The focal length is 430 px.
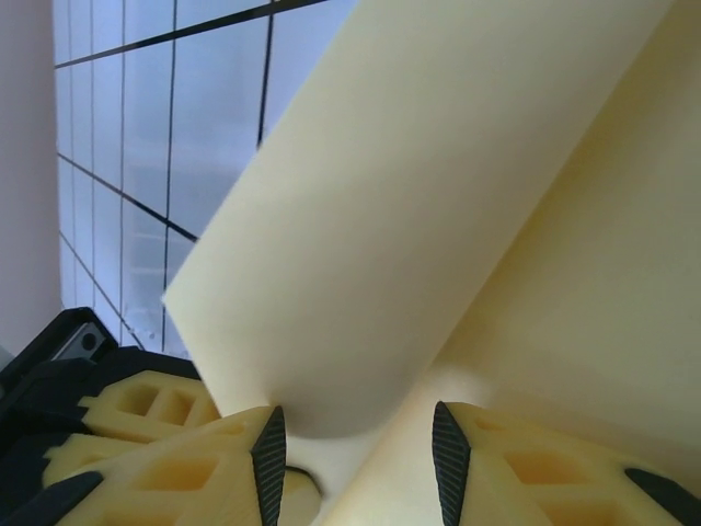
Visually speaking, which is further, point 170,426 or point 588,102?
point 170,426

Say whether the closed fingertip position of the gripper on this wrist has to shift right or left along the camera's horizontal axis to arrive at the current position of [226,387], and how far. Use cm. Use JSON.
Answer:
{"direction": "left", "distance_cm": 3.4}

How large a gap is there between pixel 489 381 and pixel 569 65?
6.6 centimetres

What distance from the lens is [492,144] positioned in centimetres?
8.0

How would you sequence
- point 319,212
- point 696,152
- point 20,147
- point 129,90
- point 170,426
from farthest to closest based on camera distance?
point 20,147, point 129,90, point 170,426, point 319,212, point 696,152

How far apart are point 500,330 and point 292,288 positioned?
4.7cm

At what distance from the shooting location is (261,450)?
74 mm

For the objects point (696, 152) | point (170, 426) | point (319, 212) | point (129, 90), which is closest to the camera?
point (696, 152)

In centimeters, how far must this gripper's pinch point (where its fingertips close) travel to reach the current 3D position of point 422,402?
2.7

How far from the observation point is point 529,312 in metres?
0.090

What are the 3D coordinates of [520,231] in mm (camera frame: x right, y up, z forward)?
(35, 7, 90)

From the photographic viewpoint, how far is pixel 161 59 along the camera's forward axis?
24.3 centimetres

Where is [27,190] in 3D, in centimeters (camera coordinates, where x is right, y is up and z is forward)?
(-42.0, 10.1, 55.8)

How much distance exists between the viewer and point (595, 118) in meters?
0.077

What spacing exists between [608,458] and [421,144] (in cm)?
6.1

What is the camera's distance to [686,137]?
6.8cm

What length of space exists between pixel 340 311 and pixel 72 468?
3.00 inches

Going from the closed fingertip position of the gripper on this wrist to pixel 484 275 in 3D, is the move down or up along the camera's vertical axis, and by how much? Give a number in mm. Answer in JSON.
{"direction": "up", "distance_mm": 33}

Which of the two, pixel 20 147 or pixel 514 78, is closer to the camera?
pixel 514 78

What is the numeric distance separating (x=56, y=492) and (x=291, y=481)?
0.188ft

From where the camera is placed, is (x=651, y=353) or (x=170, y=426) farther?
(x=170, y=426)

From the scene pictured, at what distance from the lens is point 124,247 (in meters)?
0.327

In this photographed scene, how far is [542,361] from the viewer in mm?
88

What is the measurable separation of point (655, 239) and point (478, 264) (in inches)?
1.22

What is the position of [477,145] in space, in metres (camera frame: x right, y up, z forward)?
(0.024, 0.023, 0.081)

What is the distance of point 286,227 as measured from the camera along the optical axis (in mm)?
92

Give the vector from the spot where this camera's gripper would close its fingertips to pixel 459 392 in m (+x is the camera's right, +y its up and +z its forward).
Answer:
(0.024, 0.004, 0.012)
